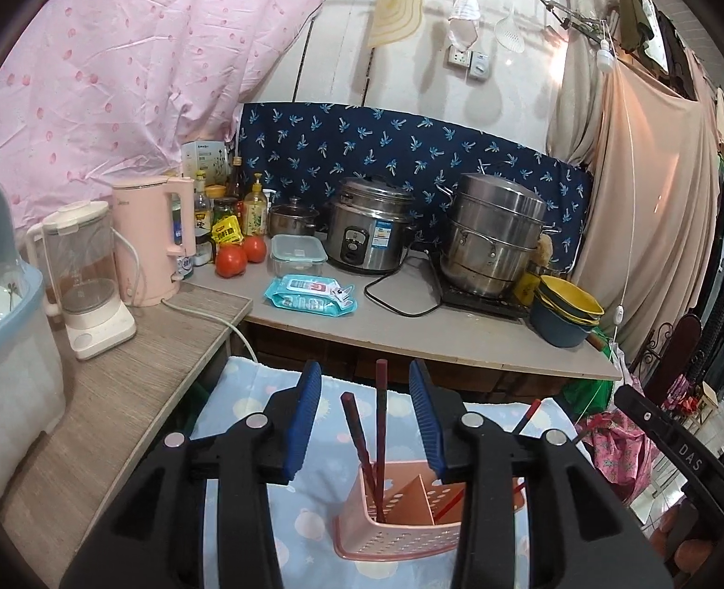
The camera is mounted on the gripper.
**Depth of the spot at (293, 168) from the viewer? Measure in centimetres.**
101.8

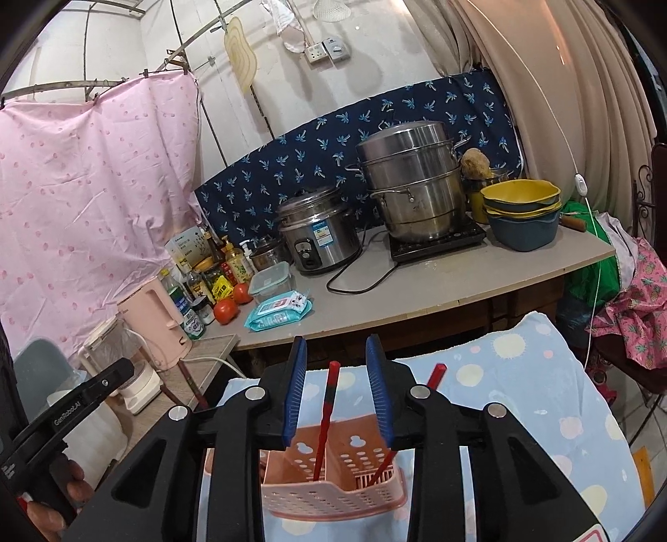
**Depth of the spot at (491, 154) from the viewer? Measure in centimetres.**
74.5

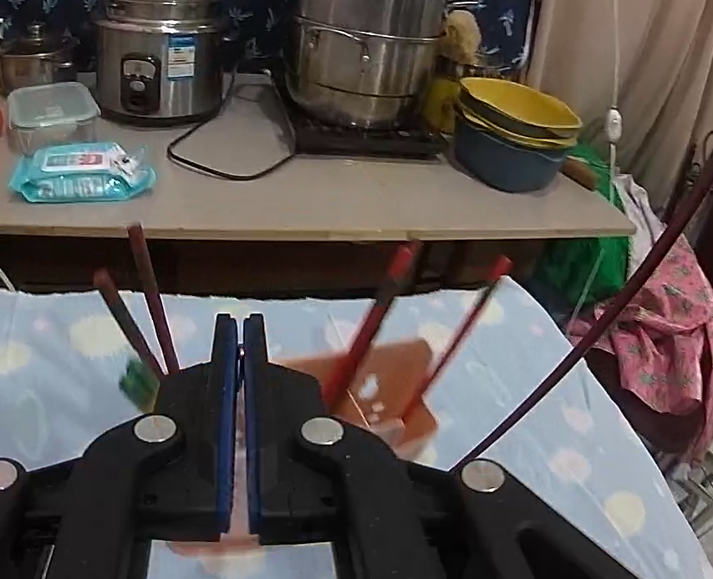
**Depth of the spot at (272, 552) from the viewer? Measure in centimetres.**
35.3

